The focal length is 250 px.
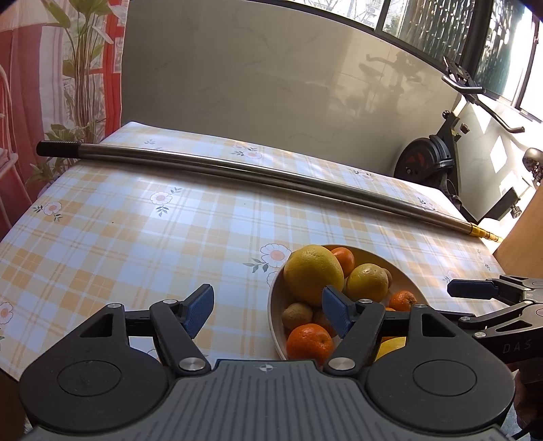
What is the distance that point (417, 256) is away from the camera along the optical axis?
0.365 m

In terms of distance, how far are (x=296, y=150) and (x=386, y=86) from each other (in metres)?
0.725

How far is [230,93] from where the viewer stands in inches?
52.24

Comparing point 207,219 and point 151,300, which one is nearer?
point 151,300

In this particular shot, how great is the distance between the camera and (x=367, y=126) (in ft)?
4.693

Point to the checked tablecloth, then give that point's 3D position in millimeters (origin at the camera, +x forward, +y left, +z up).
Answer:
(135,237), at (271, 155, -10)

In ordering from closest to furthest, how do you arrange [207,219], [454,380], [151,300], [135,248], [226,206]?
1. [454,380]
2. [151,300]
3. [135,248]
4. [207,219]
5. [226,206]

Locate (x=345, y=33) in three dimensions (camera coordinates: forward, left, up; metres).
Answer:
(1.065, -0.443, 1.107)

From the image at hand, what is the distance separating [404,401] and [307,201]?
37.9cm

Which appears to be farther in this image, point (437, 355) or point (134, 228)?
point (134, 228)

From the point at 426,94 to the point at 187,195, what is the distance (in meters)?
1.680

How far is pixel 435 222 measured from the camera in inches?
17.86

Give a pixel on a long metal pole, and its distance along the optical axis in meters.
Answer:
(237, 169), 0.397 meters

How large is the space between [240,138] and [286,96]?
1.279ft

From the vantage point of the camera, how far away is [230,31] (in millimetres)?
1085

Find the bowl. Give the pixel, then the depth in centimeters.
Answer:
(276, 325), 20.4 centimeters

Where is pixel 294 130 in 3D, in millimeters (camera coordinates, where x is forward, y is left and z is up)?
(1474, -169, 606)

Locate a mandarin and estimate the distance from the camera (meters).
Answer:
(308, 344), 0.183 meters

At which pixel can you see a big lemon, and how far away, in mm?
(313, 274), 220 mm

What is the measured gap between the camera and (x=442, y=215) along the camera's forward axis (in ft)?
1.484

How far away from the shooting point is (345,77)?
124.5 centimetres

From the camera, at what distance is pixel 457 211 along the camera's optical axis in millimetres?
580
